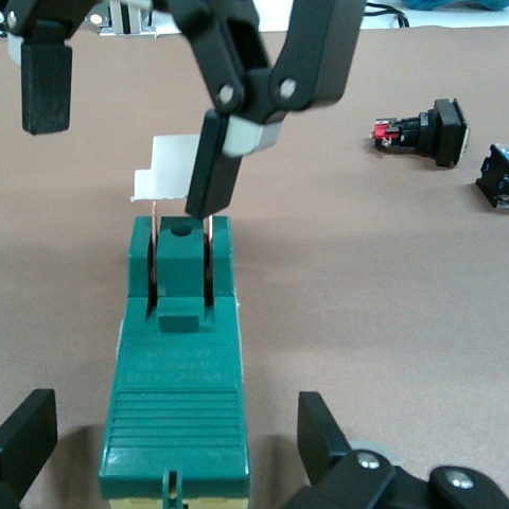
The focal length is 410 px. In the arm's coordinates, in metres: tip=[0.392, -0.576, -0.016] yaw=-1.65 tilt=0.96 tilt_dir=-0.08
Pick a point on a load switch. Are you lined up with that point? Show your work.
Load switch: at (178, 361)
Spot straight below the gripper: (176, 414)
Offset right in the picture ≈ 0.002 m
Offset up in the picture ≈ 0.001 m
Picture right, in the arm's axes = (cos(yaw), sin(yaw)) = (cos(-1.65), sin(-1.65)) = (-0.079, -0.997)
Picture up, in the arm's axes = (-sin(yaw), cos(yaw)) = (0.997, -0.079)
Move = offset right * picture right + offset up * picture up = 0.002 * (-0.079, -0.997) + 0.001 * (0.997, -0.079) = (0.001, -0.002) m
New position = tip + move = (0.392, -0.576) + (0.001, -0.002) = (0.393, -0.578) m
Length of the move = sqrt(0.001^2 + (-0.002)^2) = 0.002 m
Lined up (within 0.02 m)? 0.002 < 0.02, so yes
